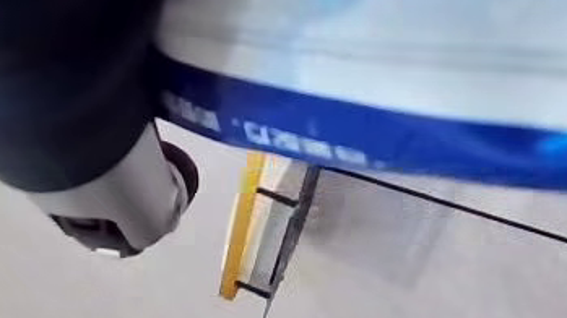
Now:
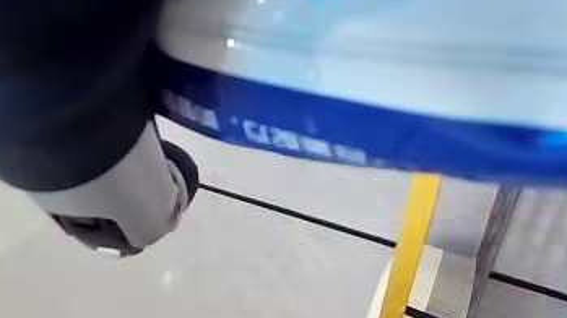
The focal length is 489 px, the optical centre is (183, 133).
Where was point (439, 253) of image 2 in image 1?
hidden
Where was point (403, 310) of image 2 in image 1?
[255, 191]
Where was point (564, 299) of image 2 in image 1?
[384, 187]
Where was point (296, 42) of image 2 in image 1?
moved
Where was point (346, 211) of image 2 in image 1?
hidden
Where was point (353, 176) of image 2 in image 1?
hidden
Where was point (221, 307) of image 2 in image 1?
hidden
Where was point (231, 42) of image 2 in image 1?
moved
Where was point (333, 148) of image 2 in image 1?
on the gripper
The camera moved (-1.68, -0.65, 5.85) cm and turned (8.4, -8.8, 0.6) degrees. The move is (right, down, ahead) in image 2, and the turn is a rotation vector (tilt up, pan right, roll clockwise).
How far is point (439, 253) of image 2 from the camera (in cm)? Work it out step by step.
Same point in image 1: hidden, so can't triangulate
Depth ≈ 33.4 cm
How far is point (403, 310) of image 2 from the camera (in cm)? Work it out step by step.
Same point in image 1: (255, 191)
Lens distortion: small
Corrected for the turn = (255, 191) rotated by (-8.4, 8.8, -0.6) degrees = (339, 268)
Parallax in x = 339 − 403 = -64 px
Pixels from centre = 339 − 183 = 156 px
Depth = (focal length × move right − pixels from centre × move ahead) / parallax = (489 × (-1.68) − 156 × 5.85) / (-64) = (-821.52 − 912.6) / (-64) = -1734.12 / (-64) = 27.1 cm
